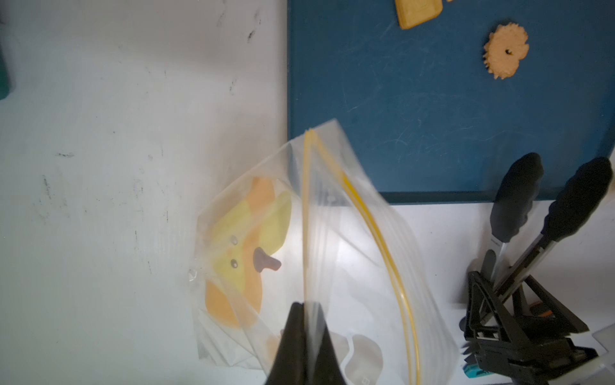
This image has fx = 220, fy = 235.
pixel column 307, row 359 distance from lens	2.7 inches.
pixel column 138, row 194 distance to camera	7.8 inches.
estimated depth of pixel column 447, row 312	12.1 inches.
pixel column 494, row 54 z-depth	7.8 inches.
